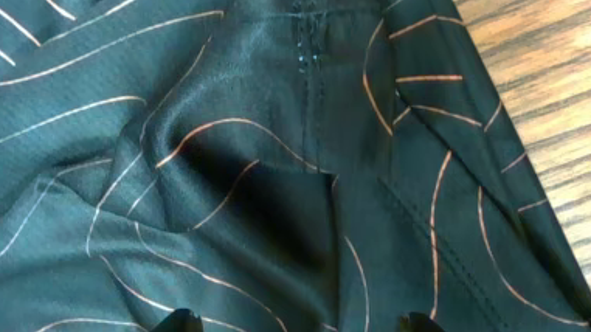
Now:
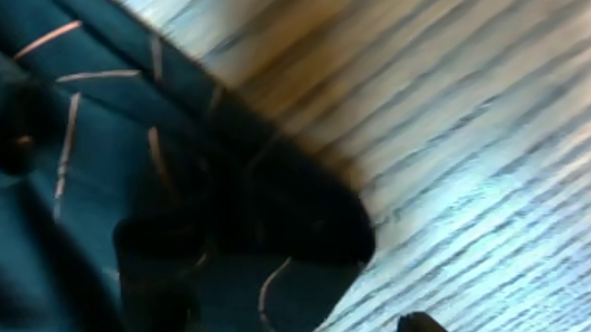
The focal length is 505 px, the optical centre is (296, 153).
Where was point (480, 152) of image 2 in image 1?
out of view
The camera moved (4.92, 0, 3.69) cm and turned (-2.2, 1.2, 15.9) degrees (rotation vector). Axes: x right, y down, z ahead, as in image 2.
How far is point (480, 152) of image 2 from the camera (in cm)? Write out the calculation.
In image 1: out of view, so can't triangulate
Estimated depth ≈ 10.1 cm
